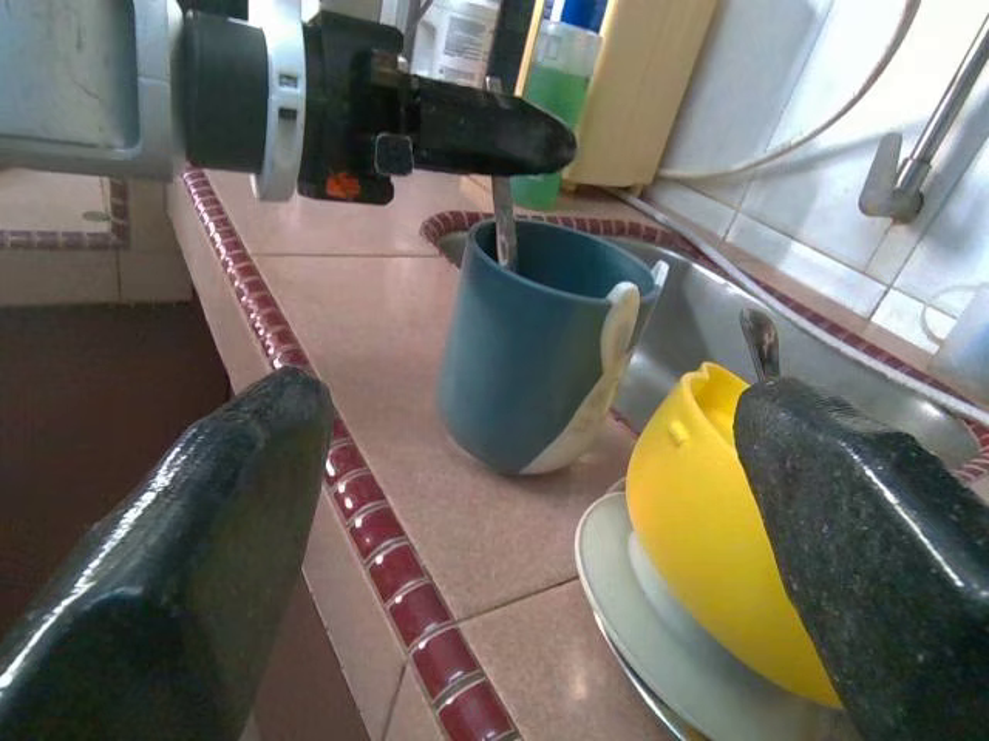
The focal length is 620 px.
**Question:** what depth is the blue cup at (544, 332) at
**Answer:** I'd estimate 23.4cm.

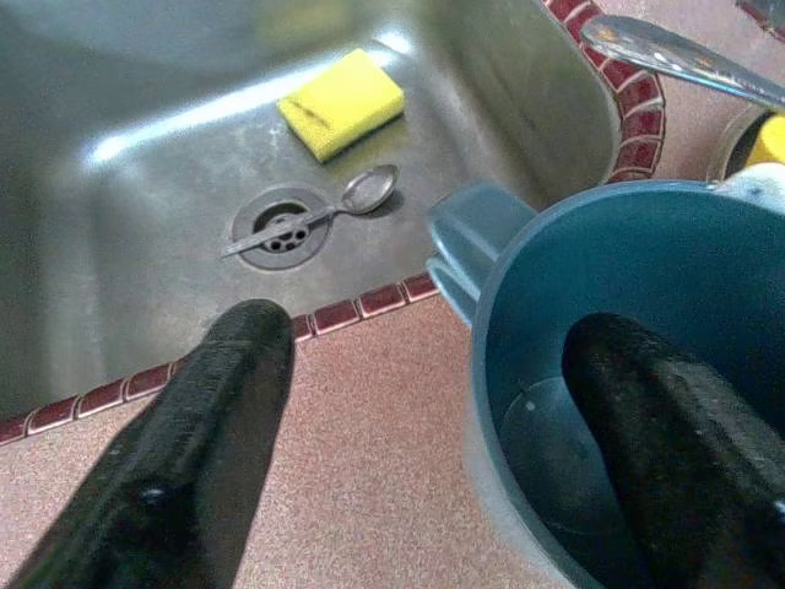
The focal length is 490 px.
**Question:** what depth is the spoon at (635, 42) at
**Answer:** I'd estimate 13.4cm.

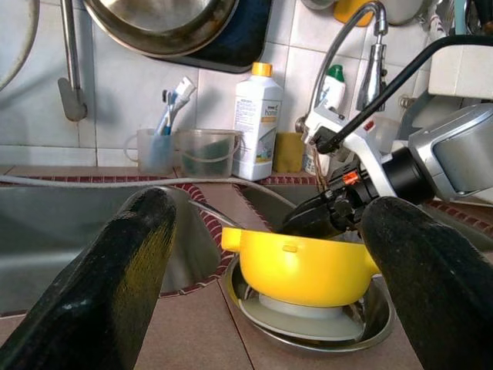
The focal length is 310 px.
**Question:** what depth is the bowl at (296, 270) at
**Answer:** I'd estimate 21.3cm.

